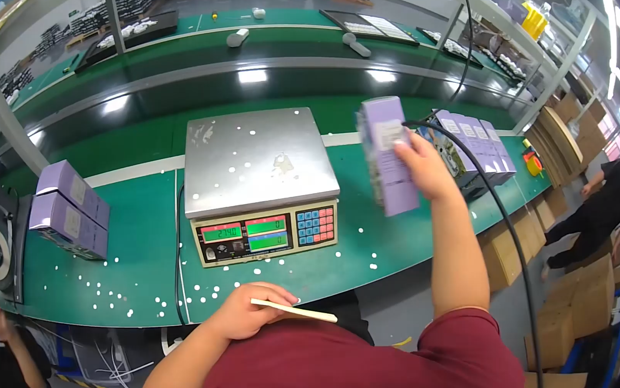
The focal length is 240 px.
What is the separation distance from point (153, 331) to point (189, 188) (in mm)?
456

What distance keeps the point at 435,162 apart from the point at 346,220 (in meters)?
0.238

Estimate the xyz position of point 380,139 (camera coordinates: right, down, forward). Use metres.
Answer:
(0.115, -0.088, 0.367)

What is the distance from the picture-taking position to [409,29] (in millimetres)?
1321

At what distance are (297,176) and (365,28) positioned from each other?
3.797ft

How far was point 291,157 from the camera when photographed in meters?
0.441

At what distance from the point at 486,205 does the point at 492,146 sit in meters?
0.210

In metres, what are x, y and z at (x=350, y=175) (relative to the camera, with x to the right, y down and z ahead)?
(0.099, -0.045, 0.572)

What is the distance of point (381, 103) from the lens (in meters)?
0.349

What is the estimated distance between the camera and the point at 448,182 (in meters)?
0.337

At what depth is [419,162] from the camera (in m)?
0.345

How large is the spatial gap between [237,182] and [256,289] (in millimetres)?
184

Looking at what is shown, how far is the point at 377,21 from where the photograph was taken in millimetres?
1189

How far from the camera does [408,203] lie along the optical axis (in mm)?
386

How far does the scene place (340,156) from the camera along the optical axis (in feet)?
1.944

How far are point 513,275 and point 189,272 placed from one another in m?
1.348

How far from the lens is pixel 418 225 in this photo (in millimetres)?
543

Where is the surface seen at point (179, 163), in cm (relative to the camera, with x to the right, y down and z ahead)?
(-30.5, -7.2, 49.3)
